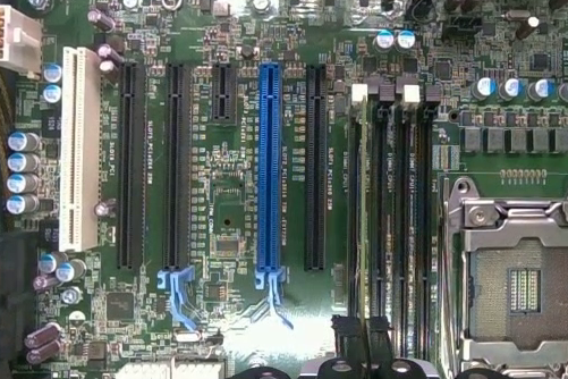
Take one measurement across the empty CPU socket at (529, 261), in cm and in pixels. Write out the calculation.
Actual size ≈ 8.1 cm
Edge pixels: (529, 198), (529, 377)
Size in the image = 377 - 198 = 179 px
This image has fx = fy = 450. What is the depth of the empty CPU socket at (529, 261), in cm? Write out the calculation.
Distance from the camera = focal length * actual size / size in the image = 450 * 8.1 / 179 = 20.4 cm
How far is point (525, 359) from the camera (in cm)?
20.1
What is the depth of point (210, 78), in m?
0.203
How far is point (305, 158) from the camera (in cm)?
20.4
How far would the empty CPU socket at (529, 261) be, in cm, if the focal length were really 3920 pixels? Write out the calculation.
Distance from the camera = focal length * actual size / size in the image = 3920 * 8.1 / 179 = 177.4 cm
